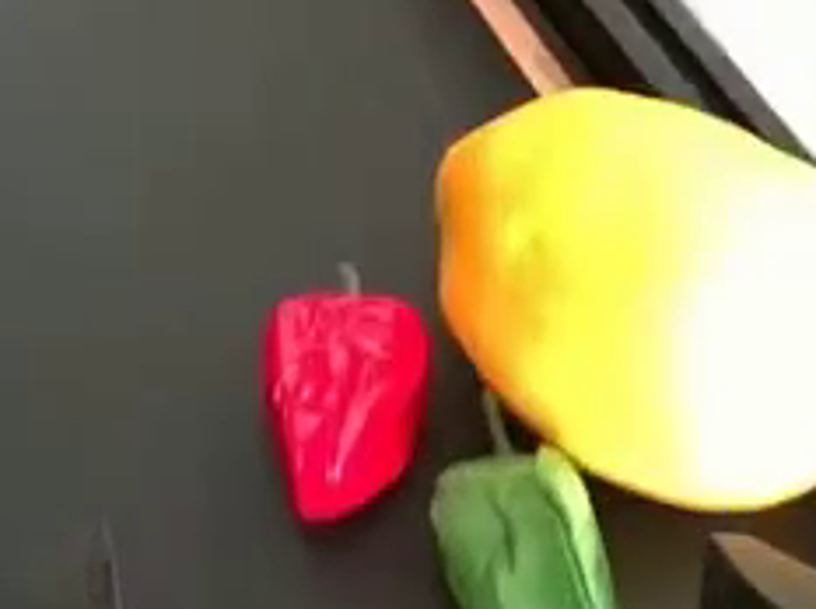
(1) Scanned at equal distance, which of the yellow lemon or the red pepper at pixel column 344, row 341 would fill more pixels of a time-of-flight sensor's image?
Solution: The yellow lemon
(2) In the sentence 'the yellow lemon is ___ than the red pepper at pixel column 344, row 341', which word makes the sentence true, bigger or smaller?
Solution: Bigger
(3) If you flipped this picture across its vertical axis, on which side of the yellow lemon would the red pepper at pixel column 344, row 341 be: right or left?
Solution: Right
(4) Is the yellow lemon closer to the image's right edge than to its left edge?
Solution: Yes
